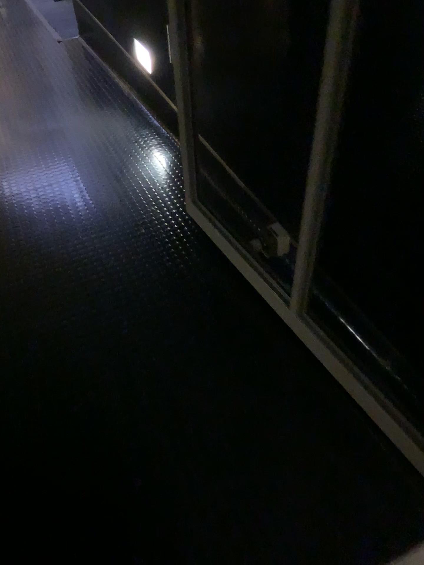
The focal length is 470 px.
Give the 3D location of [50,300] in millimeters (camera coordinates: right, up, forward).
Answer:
(-569, -84, 1662)

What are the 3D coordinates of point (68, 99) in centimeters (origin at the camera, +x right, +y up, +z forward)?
(-94, 117, 310)

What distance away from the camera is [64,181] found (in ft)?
7.56

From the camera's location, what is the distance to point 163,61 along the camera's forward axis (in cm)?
266

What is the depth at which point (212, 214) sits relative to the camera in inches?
68.0

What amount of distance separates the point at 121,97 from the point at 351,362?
245cm

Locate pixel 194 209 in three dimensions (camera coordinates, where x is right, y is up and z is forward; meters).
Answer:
(-0.06, 0.25, 1.77)

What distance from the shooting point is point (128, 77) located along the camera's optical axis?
118 inches

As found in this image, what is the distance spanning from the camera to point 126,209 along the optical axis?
2.07m

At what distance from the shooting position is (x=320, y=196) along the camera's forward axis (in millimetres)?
1081

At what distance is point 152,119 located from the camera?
107 inches

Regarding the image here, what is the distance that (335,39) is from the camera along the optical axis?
85 cm

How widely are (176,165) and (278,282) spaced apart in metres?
1.06

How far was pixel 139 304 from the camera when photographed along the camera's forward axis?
5.32 ft
